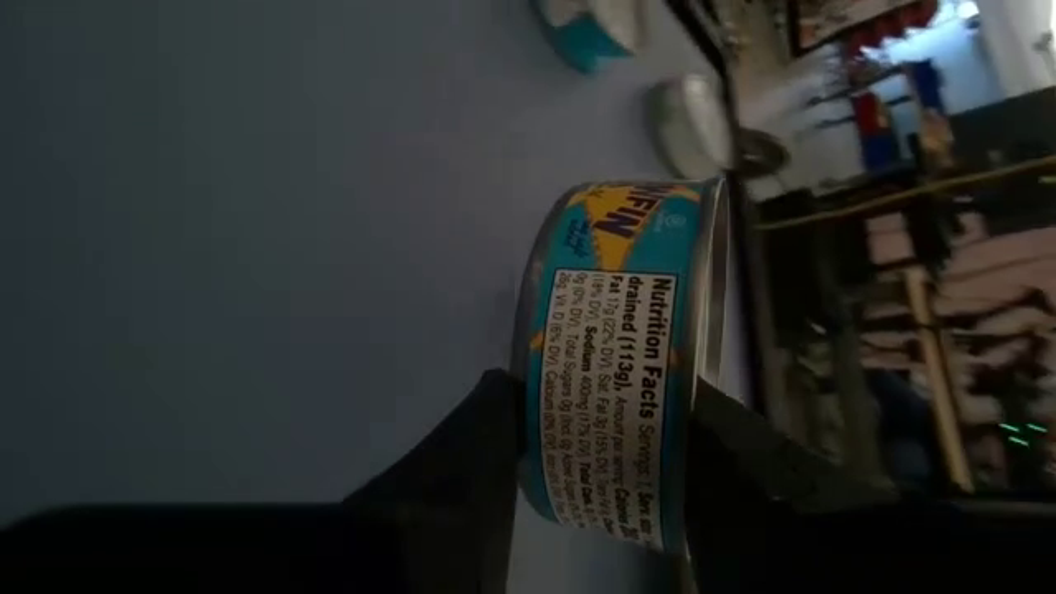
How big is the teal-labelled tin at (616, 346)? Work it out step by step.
Real size ≈ 6.9 cm
Opposite edges: (594, 527), (637, 181)
Size in the image = √((637 - 594)² + (527 - 181)²) = 349 px
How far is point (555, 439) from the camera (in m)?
0.094
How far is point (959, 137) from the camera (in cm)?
255.9
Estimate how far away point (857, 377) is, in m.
2.450
